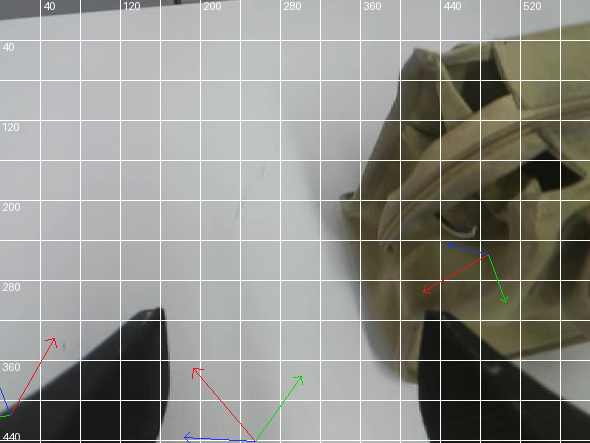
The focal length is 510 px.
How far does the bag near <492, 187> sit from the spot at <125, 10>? About 38.2 centimeters.
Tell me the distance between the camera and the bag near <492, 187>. Roughly 23.7 centimeters from the viewpoint.
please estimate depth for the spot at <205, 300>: About 35.7 centimeters from the camera.
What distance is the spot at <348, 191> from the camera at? Depth: 40.6 centimeters.
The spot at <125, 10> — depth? Looks like 46.8 centimeters.
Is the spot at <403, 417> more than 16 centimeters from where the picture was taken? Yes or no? yes
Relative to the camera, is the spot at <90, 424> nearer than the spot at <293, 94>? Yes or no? yes
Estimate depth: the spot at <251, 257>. Depth: 37.4 centimeters.
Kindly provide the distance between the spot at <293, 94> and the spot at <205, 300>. I get 19.8 centimeters.
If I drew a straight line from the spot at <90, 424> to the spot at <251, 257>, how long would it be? Roughly 29.6 centimeters.
